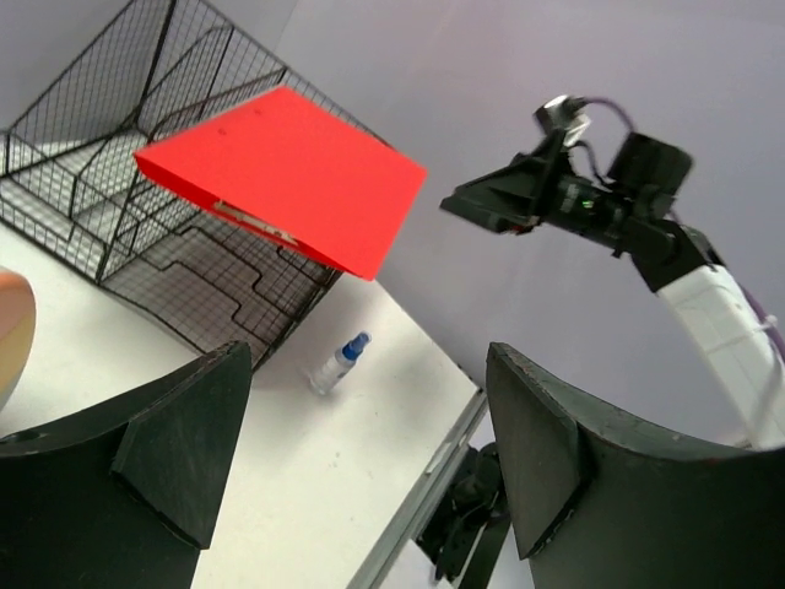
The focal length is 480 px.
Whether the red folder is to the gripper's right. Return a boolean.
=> False
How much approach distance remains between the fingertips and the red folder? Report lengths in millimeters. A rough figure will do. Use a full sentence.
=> For the fingertips to be even with the red folder, the arm must advance 352 mm.
